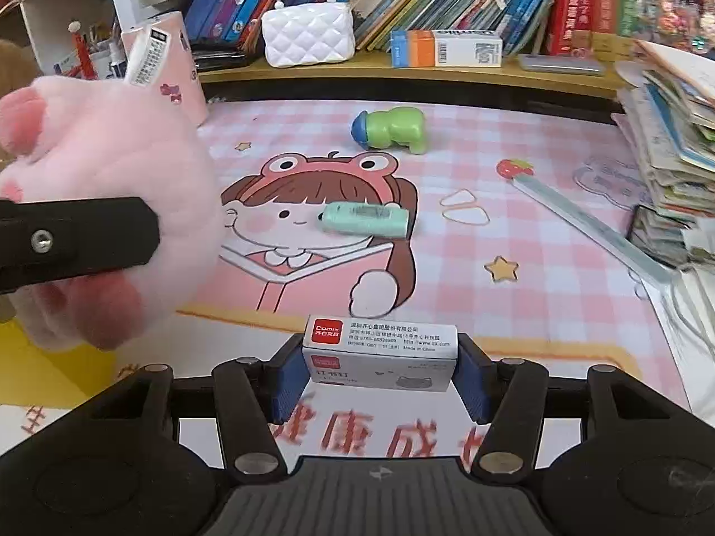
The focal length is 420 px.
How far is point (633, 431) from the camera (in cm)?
5.8
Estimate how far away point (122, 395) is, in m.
0.072
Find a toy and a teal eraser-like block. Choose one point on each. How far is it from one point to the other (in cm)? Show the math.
Toy: at (400, 126), depth ≈ 41.4 cm
Teal eraser-like block: at (363, 219), depth ≈ 33.8 cm
Offset in the image plane ≈ 10.6 cm
Depth offset = 41.4 - 33.8 = 7.6 cm
Total distance = sqrt(offset in the image plane^2 + depth offset^2) = sqrt(10.6^2 + 7.6^2) = 13.0 cm
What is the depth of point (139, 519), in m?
0.039
